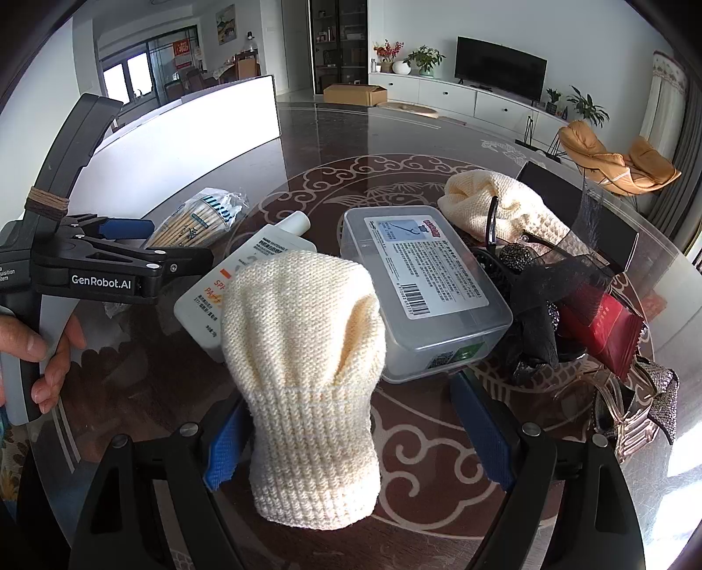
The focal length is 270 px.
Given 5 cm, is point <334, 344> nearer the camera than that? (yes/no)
no
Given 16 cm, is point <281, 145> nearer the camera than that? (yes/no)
no
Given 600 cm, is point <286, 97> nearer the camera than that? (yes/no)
yes
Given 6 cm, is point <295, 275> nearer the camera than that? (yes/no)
no
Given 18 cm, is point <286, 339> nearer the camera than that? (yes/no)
yes
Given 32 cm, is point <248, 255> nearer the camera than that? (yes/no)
yes
